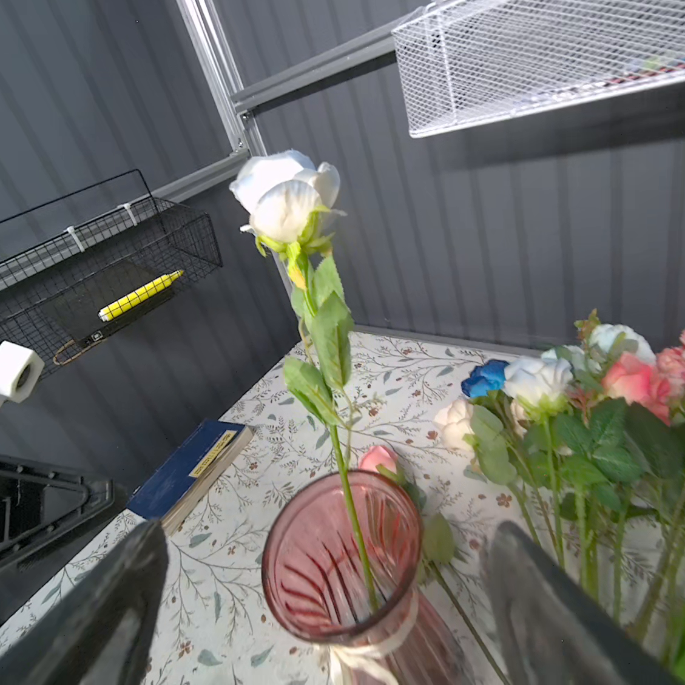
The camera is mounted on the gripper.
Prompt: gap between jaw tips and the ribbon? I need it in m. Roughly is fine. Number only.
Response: 0.20

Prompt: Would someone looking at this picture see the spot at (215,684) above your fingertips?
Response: no

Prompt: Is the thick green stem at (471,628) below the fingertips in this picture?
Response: yes

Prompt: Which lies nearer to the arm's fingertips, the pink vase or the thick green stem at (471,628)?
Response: pink vase

